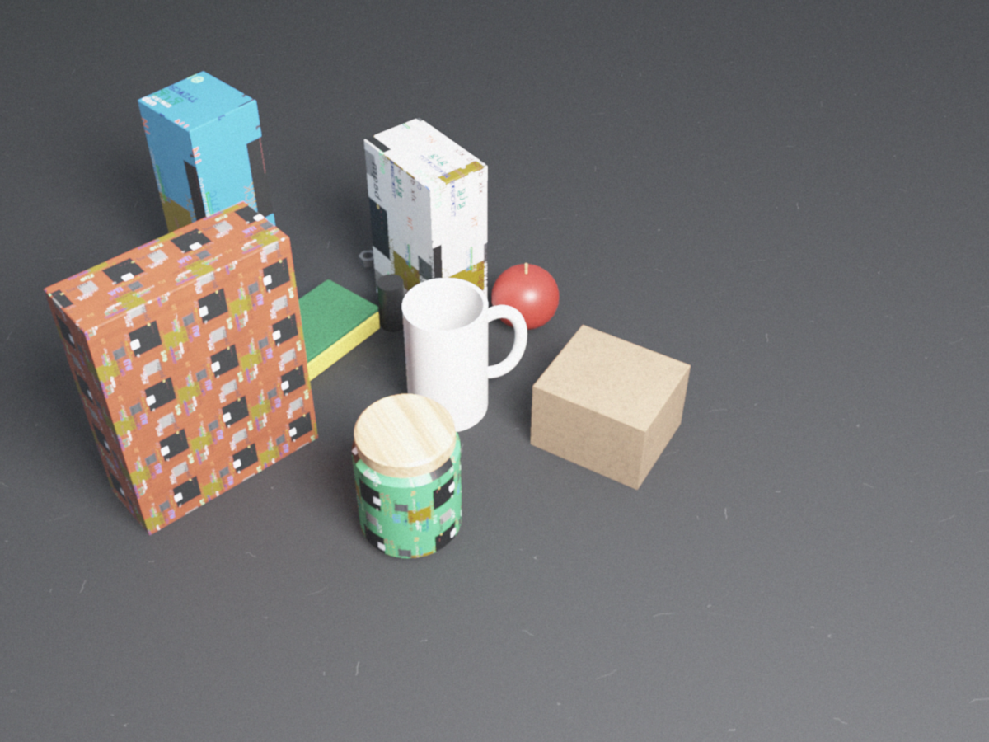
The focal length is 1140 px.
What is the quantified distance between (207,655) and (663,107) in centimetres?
85.6

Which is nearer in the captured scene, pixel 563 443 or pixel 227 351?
pixel 227 351

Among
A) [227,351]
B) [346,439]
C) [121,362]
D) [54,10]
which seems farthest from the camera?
[54,10]

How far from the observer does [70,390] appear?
39.58 inches

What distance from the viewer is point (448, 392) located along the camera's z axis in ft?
3.079

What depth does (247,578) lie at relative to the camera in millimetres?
860

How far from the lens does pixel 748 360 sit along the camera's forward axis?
103.9 centimetres

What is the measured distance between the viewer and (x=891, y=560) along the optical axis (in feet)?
2.874

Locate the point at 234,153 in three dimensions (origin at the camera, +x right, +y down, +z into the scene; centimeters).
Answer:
(-22.6, -18.9, 99.4)

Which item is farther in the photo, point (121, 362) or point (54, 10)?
point (54, 10)

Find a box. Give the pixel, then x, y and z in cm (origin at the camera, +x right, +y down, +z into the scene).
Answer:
[608, 406], at (9.0, 2.8, 89.7)

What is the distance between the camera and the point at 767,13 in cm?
154.1

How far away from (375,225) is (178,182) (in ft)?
0.581

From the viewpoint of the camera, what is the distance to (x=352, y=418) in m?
0.983

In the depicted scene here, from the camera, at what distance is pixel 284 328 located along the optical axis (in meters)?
0.868

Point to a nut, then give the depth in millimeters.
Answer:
(367, 259), 1130 millimeters

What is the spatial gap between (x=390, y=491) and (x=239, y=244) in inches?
8.13

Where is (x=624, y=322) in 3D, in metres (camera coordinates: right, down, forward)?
(0.122, -0.045, 1.076)

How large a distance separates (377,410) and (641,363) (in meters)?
0.229
